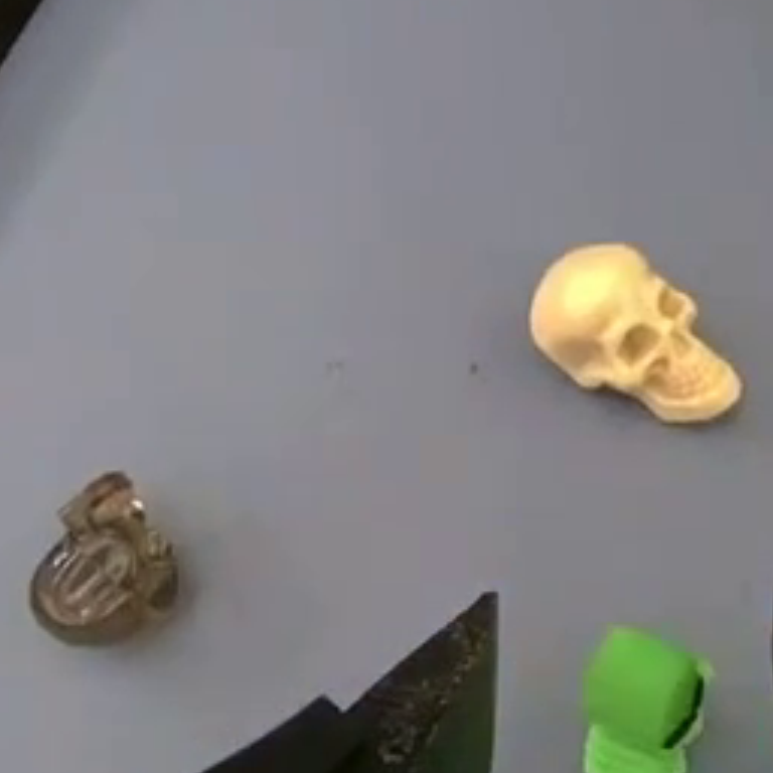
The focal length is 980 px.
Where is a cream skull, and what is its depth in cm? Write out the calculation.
Pixel: (614, 315)
Edges: (550, 267), (720, 416)
Size in pixels = √((720 - 550)² + (416 - 267)²) = 226 px
True size ≈ 3.4 cm
Depth = focal length · true size / size in pixels = 980 · 3.4 / 226 = 14.7 cm
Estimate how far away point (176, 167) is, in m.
0.190
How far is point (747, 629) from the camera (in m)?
0.136
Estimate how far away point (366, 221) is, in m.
0.178
